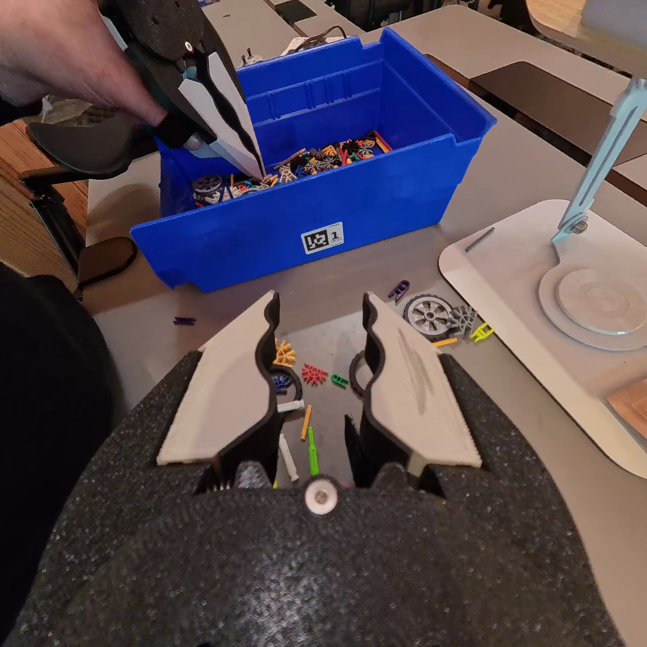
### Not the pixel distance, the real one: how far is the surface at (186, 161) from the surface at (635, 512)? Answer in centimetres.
My estimate is 52.0 cm.

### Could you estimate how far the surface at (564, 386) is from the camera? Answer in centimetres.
Somewhere near 20.4 cm.

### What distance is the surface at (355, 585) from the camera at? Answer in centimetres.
I'd say 4.1 cm.

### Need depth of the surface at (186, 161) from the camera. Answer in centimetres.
34.5 cm or so.

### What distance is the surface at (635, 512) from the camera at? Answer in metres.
About 0.169 m.

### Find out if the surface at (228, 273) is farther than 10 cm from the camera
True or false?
True

